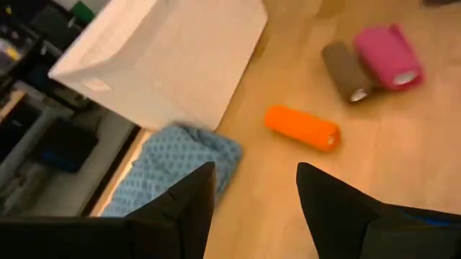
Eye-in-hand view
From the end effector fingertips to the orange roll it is 20.2 centimeters.
